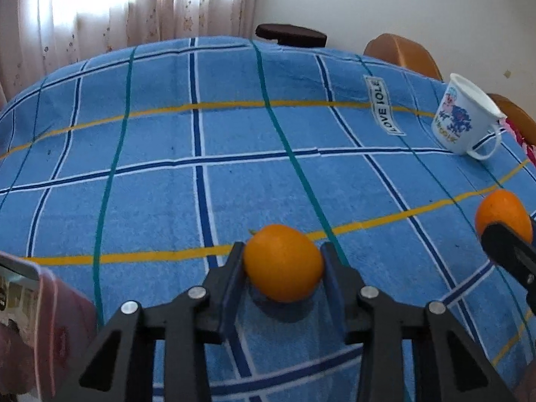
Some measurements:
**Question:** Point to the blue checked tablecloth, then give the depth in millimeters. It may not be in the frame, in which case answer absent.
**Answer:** (253, 167), 179mm

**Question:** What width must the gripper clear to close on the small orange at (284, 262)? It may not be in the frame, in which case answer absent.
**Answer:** 38mm

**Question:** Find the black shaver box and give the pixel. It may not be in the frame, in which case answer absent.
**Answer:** absent

